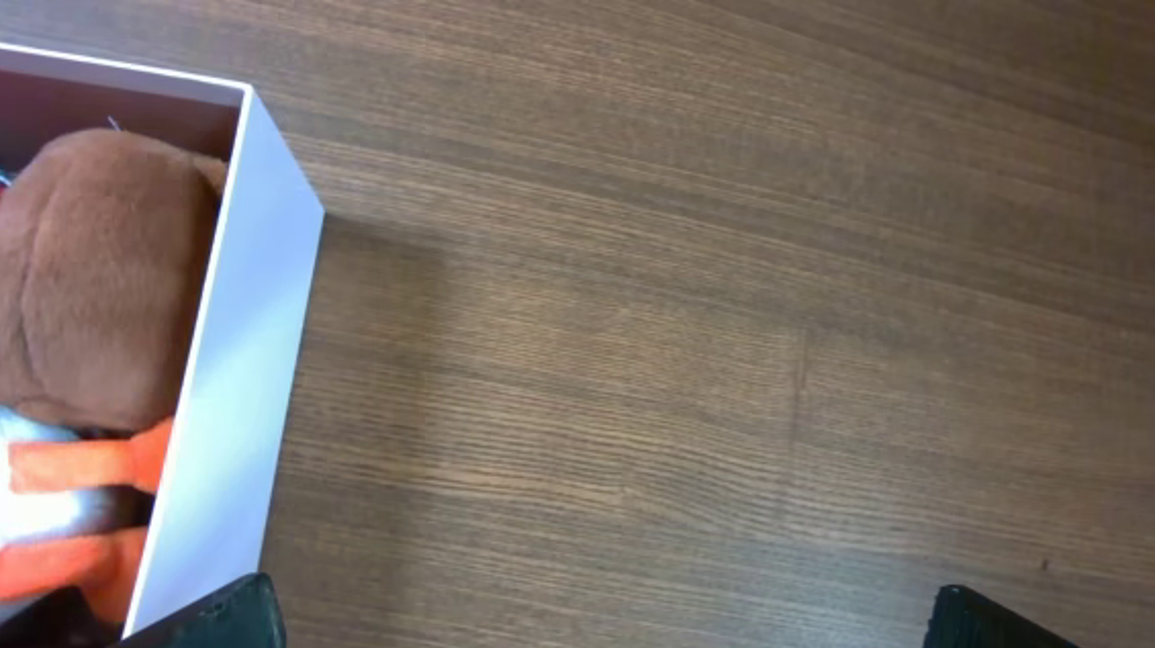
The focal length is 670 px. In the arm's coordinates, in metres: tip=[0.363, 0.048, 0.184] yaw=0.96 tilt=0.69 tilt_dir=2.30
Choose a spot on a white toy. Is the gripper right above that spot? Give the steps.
White toy: pixel (11, 518)
Spot straight below the gripper: (531, 555)
Gap right in the image ≈ -0.162 m
Gap up in the image ≈ 0.014 m
Image right, in the arm's axes = (cos(yaw), sin(yaw)) = (cos(0.96), sin(0.96)) = (0.574, 0.819)
Image up, in the arm's axes = (-sin(yaw), cos(yaw)) = (-0.819, 0.574)
Move = gap right × image right + gap up × image up = -0.162 × (0.574, 0.819) + 0.014 × (-0.819, 0.574) = (-0.104, -0.125) m
Goal = tip + move = (0.363, 0.048) + (-0.104, -0.125) = (0.259, -0.077) m
Distance to move = √((-0.104)² + (-0.125)²) = 0.163 m
Lined up (within 0.02 m)? 0.163 ≥ 0.02, so no
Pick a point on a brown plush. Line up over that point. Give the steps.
Brown plush: pixel (82, 305)
Spot straight below the gripper: (531, 555)
Gap right in the image ≈ -0.143 m
Gap up in the image ≈ 0.076 m
Image right, in the arm's axes = (cos(yaw), sin(yaw)) = (cos(0.96), sin(0.96)) = (0.574, 0.819)
Image up, in the arm's axes = (-sin(yaw), cos(yaw)) = (-0.819, 0.574)
Move = gap right × image right + gap up × image up = -0.143 × (0.574, 0.819) + 0.076 × (-0.819, 0.574) = (-0.144, -0.073) m
Goal = tip + move = (0.363, 0.048) + (-0.144, -0.073) = (0.219, -0.025) m
Distance to move = √((-0.144)² + (-0.073)²) = 0.161 m
Lined up to begin with (within 0.02 m)? 0.161 ≥ 0.02, so no
